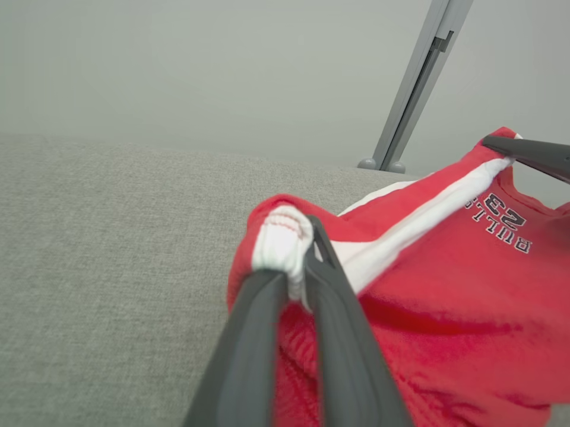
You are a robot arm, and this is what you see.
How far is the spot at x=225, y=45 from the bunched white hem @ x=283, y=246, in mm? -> 511 millimetres
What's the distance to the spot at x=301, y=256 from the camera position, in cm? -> 8.1 centimetres
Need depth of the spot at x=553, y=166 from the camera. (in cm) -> 20.1 centimetres
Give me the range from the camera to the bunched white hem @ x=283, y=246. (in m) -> 0.081 metres
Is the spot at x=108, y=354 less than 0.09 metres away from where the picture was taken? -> no
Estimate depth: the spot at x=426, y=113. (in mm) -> 572 millimetres
